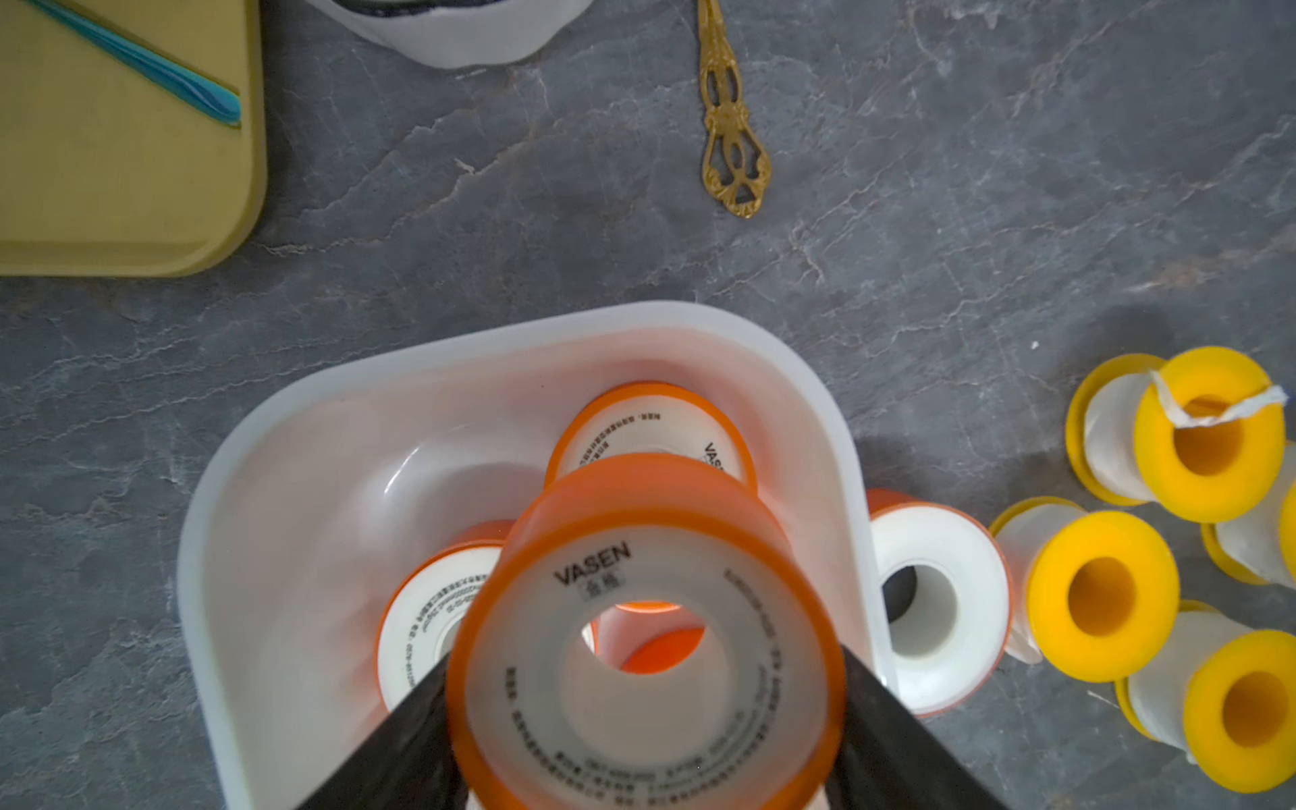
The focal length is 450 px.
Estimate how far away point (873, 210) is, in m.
0.175
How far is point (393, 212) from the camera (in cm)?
16.5
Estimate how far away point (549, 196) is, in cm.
16.8
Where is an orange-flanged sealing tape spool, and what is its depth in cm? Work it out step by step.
Pixel: (1091, 563)
Edge pixels: (1060, 669), (1096, 512)
Apparent size = √((1096 − 1060)² + (669 − 512)²) = 161 px
Real size ≈ 5.5 cm
Distance from the camera = focal length × real size / apparent size = 450 × 5.5 / 161 = 15.4 cm
